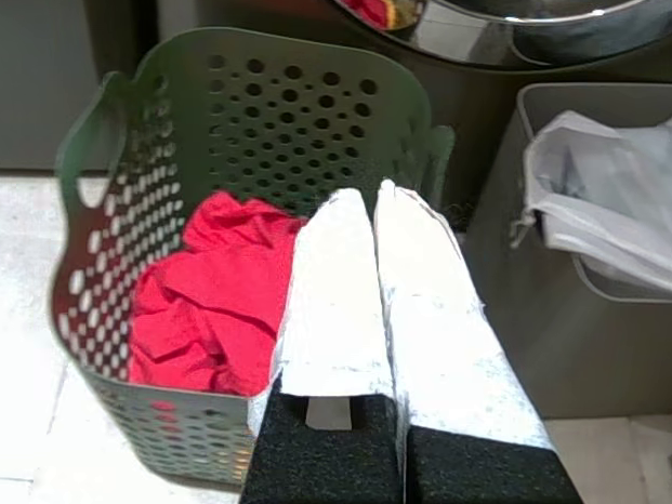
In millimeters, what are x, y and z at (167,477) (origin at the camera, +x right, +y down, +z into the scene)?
(-177, 235, 725)

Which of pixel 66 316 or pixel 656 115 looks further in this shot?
pixel 656 115

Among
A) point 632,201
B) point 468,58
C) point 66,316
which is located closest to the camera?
point 66,316

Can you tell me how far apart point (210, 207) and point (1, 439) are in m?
0.328

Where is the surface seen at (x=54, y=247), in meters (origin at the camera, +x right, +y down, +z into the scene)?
(-0.354, -0.007, 0.863)

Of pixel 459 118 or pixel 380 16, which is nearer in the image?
pixel 380 16

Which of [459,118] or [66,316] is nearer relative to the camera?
[66,316]

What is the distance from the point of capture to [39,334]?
31.20 inches

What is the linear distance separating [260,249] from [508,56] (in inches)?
12.47

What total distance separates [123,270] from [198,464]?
7.67 inches

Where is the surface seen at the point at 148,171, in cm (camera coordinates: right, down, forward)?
(-18.6, -8.0, 68.2)

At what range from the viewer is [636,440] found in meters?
0.830

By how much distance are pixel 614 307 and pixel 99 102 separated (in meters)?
0.451

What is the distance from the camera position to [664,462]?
32.26 inches

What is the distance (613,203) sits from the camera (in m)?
0.615

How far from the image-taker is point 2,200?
34.94 inches

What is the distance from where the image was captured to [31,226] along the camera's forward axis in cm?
87.3

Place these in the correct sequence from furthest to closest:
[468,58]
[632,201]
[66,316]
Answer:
1. [468,58]
2. [632,201]
3. [66,316]

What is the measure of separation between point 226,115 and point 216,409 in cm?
36.9

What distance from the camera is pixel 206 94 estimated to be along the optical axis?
72.5cm

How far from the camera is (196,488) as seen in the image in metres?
0.724

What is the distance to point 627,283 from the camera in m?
0.597

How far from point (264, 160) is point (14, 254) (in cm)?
33.5
